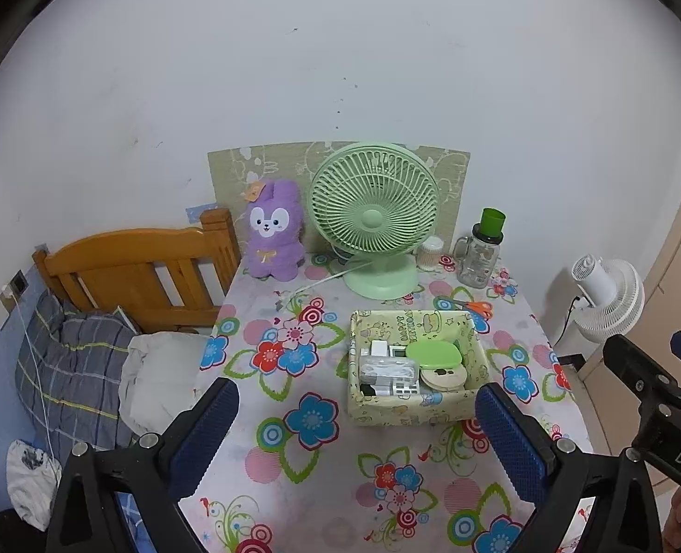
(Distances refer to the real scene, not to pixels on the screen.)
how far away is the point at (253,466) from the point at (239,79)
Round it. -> 70 centimetres
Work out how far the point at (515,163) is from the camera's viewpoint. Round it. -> 56 centimetres
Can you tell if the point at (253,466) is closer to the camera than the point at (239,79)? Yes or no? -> Yes
